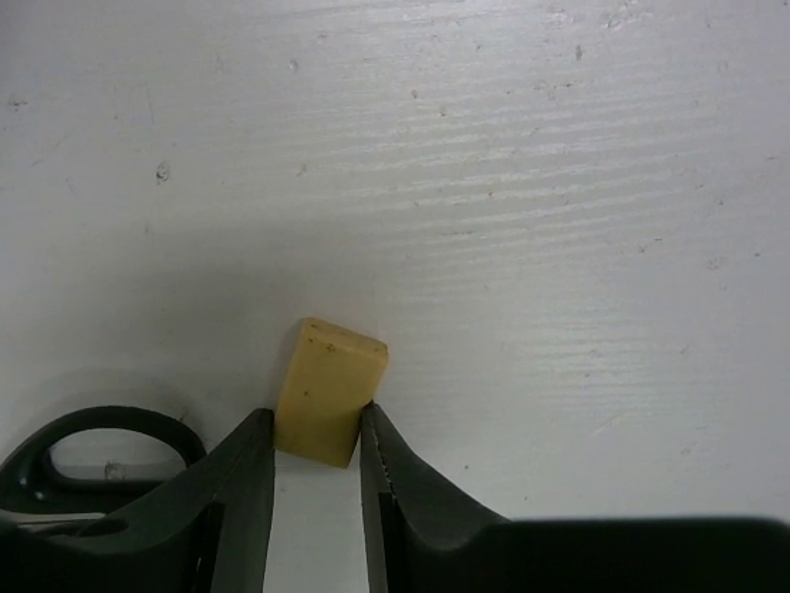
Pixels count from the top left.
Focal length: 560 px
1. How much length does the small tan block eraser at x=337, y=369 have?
Approximately 4 cm.
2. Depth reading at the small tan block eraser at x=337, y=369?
Approximately 14 cm.
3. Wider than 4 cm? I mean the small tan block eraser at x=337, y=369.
Nope.
